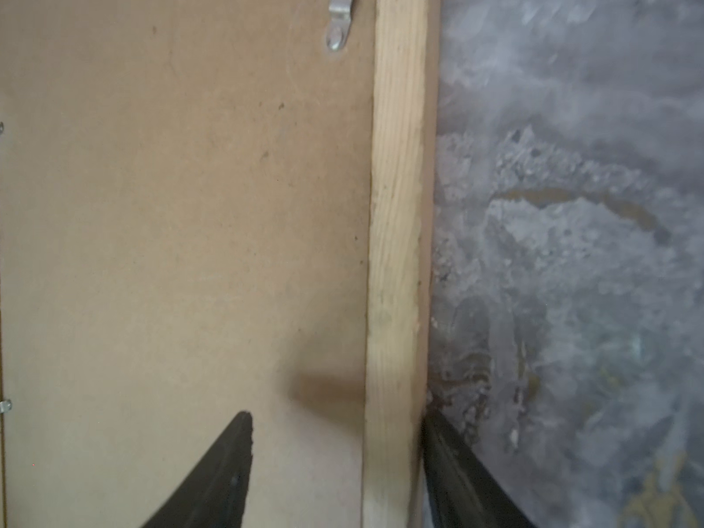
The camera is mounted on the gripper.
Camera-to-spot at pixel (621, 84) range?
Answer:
Roughly 7.7 centimeters.
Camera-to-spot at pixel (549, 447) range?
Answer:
Roughly 8.7 centimeters.
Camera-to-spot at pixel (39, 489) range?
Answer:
Roughly 19.7 centimeters.
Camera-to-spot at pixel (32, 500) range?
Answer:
Roughly 20.3 centimeters.
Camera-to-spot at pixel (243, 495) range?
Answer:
Roughly 8.4 centimeters.
